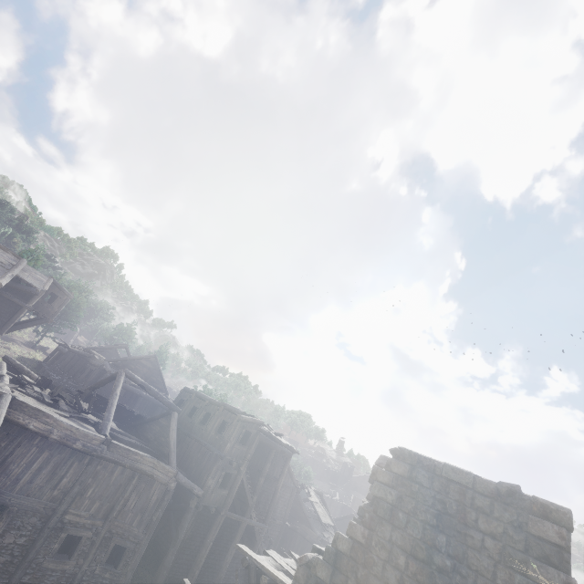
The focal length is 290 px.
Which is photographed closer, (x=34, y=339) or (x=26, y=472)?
(x=26, y=472)

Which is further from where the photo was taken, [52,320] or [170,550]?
[52,320]

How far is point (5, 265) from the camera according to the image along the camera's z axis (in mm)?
23844

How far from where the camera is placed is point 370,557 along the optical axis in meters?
8.04

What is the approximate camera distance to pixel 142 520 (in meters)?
15.4

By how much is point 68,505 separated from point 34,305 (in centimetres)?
2088

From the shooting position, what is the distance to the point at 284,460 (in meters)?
26.6

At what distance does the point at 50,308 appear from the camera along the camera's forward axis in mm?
27516

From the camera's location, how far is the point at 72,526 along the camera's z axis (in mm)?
13344

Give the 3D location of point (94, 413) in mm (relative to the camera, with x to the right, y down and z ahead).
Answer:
(-13256, 8174, 19594)

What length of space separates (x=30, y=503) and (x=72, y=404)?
5.83 m

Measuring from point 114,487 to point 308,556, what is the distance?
36.9 ft

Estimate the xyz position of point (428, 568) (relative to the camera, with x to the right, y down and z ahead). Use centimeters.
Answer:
(344, 698, 736)

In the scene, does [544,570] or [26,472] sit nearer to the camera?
[544,570]

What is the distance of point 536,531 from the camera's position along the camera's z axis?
684 centimetres

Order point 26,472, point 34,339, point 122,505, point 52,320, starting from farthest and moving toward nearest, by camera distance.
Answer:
1. point 34,339
2. point 52,320
3. point 122,505
4. point 26,472

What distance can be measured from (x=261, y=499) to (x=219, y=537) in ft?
13.7

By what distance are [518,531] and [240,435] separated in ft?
55.7

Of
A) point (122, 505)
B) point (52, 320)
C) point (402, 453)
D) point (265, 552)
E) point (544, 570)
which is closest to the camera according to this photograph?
point (544, 570)

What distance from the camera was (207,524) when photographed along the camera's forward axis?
68.2ft

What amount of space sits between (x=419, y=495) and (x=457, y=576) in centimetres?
172

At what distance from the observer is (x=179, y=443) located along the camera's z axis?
73.6ft

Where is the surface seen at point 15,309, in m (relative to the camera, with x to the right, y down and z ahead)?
(-24.37, 1.57, 25.78)
